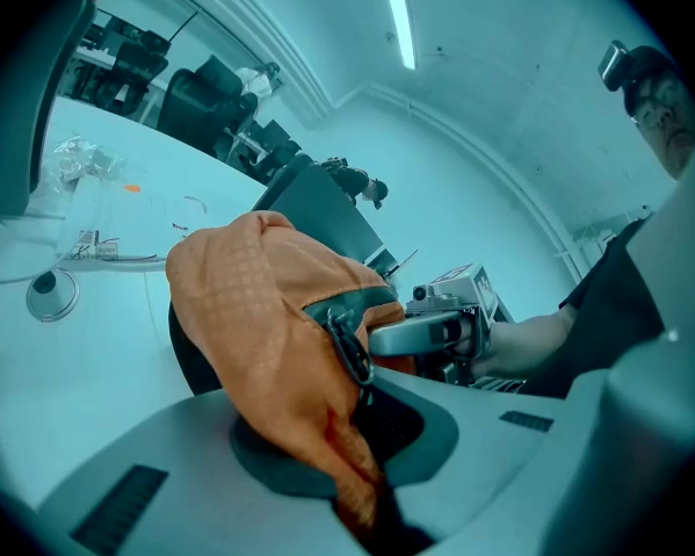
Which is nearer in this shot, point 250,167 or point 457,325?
point 457,325

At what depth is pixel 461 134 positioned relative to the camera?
167.4cm

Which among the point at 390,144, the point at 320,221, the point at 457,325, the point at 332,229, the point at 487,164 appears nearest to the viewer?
the point at 457,325

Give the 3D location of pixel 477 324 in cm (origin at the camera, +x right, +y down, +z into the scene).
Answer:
(14.3, 5.0, 16.5)

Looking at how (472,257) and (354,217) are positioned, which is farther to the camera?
(472,257)

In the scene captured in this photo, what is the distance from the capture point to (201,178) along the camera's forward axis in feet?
1.296

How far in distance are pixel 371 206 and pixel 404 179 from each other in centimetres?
57.2

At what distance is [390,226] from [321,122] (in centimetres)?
225.8

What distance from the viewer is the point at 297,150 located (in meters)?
2.115

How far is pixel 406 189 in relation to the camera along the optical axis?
2122mm

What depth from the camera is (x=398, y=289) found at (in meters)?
2.212

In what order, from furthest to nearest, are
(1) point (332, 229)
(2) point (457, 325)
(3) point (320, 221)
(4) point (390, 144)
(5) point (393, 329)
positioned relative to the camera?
(4) point (390, 144), (1) point (332, 229), (3) point (320, 221), (2) point (457, 325), (5) point (393, 329)

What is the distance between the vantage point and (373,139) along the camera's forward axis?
2.205 metres

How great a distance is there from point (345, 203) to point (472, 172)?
2.492 m

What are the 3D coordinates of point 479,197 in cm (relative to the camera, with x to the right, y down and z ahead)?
(170.7, -103.0, 186.1)

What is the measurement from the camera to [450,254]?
2017mm

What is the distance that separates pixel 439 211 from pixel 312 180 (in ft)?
7.225

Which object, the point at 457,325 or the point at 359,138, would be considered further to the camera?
the point at 359,138

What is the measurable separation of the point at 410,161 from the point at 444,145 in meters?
0.576

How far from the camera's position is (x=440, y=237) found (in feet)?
6.700

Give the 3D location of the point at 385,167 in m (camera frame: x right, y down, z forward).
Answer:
(0.539, -1.524, 2.179)

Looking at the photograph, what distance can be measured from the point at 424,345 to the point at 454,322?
0.178ft

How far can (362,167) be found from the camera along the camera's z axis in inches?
89.38
